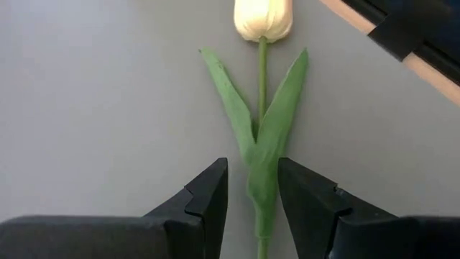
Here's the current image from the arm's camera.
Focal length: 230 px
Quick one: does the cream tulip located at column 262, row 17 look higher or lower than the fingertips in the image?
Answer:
The cream tulip located at column 262, row 17 is higher in the image.
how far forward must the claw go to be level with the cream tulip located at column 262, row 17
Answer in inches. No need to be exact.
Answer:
About 2 in, forward only.
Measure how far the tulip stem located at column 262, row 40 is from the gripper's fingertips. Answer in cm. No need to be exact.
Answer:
Estimated at 8 cm.
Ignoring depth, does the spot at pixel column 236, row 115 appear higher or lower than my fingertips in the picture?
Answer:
In the picture, the spot at pixel column 236, row 115 appears higher than the fingertips.
